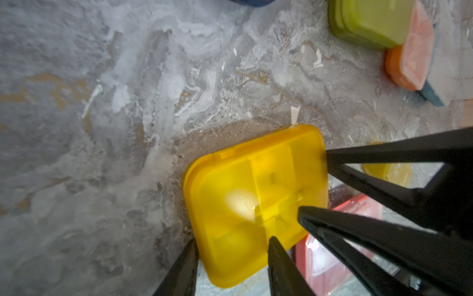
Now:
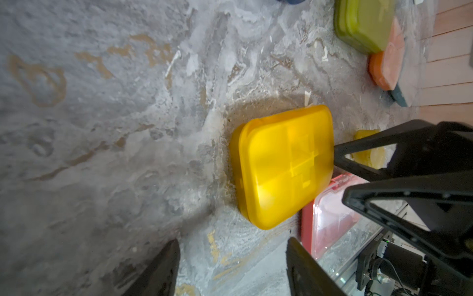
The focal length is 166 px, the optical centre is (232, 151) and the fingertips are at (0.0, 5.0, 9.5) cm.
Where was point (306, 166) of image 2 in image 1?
[286, 204]
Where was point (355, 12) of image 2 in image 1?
[354, 4]
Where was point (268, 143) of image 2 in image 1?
[222, 186]
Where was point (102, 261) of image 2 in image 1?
out of view
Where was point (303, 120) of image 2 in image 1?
[278, 149]
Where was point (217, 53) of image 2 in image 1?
[156, 80]
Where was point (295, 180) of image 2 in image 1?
[270, 223]
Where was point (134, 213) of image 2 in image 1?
[51, 282]
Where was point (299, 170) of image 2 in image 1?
[274, 211]
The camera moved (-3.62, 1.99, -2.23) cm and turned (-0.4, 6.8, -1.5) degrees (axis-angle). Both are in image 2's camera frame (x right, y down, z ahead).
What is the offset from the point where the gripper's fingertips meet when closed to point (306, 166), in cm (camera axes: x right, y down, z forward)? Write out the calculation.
Match in image 1: (286, 204)
Lens distortion: small
With the camera's turn undone = (286, 204) rotated by (0.4, -6.8, 1.5) degrees = (264, 202)
Shift in x = 264 - 306 = -42 px
Pixels from centre = 264 - 232 = 32 px
Depth = (focal length * move right - pixels from centre * move ahead) / shift = (166 * (-3.62) - 32 * (-2.23)) / (-42) = (-600.92 - (-71.36)) / (-42) = -529.56 / (-42) = 12.6 cm
Right of the camera = (x - centre x) * depth / focal length = (306 - 232) * 12.6 / 166 = 5.6 cm
Down from the camera = (y - centre y) * depth / focal length = (166 - 151) * 12.6 / 166 = 1.1 cm
Offset = (right, down, depth) - fingertips = (5.6, 1.1, 12.6) - (0.0, 5.0, 9.5) = (5.6, -3.9, 3.1) cm
If I closed now, would that point be between the fingertips? no
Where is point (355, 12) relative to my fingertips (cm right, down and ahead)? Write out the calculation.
Match in image 1: (354, 4)
Lens distortion: small
With the camera's turn undone = (354, 4) rotated by (0.4, -6.8, 1.5) degrees = (330, 16)
Shift in x = 330 - 355 = -25 px
Pixels from centre = 330 - 232 = 98 px
Depth = (focal length * move right - pixels from centre * move ahead) / shift = (166 * (-3.62) - 98 * (-2.23)) / (-25) = (-600.92 - (-218.54)) / (-25) = -382.38 / (-25) = 15.3 cm
Right of the camera: about 11.4 cm
Down from the camera: about -12.0 cm
Offset = (right, down, depth) - fingertips = (11.4, -12.0, 15.3) - (0.0, 5.0, 9.5) = (11.4, -17.0, 5.8) cm
If I closed now, would that point be between the fingertips? no
